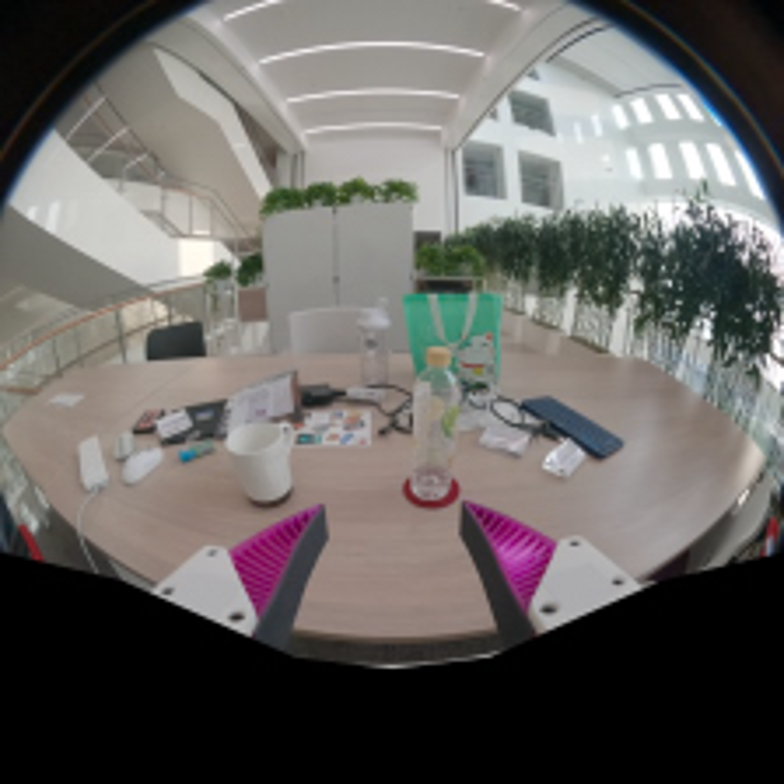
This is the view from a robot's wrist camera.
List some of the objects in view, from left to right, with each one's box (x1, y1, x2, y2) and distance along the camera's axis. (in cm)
1. black chair: [147, 322, 206, 360]; 145.4 cm
2. white mug: [228, 424, 294, 504]; 37.7 cm
3. white chair: [287, 308, 360, 354]; 121.3 cm
4. sticker sheet: [294, 410, 371, 448]; 63.9 cm
5. black power adapter: [301, 385, 346, 406]; 74.0 cm
6. clear plastic bottle: [357, 298, 392, 385]; 75.5 cm
7. green tote bag: [402, 290, 504, 385]; 76.7 cm
8. clear plastic bottle: [410, 346, 462, 500]; 37.2 cm
9. small clear plastic bag: [480, 420, 532, 455]; 58.5 cm
10. dark blue keyboard: [522, 396, 623, 458]; 62.2 cm
11. small clear plastic bag: [542, 438, 584, 476]; 48.8 cm

